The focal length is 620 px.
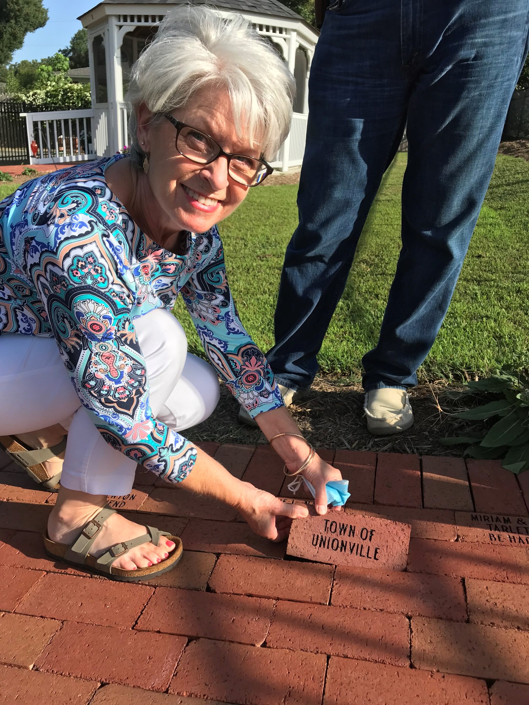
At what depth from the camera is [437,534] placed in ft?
6.07

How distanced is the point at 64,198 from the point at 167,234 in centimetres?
33

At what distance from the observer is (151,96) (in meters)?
1.46

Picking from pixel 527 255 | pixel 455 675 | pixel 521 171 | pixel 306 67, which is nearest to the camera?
pixel 455 675

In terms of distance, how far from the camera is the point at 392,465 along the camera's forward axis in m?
2.23

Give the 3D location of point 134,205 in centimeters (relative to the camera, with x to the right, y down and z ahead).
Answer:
(-35, -39, 166)

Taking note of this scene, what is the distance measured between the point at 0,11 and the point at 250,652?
45442mm

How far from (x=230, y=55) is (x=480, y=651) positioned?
58.8 inches

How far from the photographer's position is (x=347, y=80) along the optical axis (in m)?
2.27

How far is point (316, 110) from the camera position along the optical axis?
2357 mm

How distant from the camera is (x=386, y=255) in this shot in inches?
202

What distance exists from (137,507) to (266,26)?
1355 cm

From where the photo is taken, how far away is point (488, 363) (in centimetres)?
285

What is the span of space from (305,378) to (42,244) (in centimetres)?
144

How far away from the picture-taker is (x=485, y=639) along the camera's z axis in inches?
57.4

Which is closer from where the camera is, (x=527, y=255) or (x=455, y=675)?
(x=455, y=675)

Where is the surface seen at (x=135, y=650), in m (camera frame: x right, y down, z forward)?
(-0.30, 0.70, 1.46)

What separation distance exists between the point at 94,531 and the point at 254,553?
0.47m

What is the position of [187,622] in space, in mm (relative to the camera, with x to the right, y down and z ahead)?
(-193, 676, 1554)

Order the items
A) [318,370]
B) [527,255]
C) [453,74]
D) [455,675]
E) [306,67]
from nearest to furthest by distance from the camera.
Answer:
[455,675]
[453,74]
[318,370]
[527,255]
[306,67]

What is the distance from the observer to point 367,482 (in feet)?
7.02

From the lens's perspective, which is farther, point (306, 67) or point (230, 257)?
point (306, 67)

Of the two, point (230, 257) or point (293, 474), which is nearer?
point (293, 474)
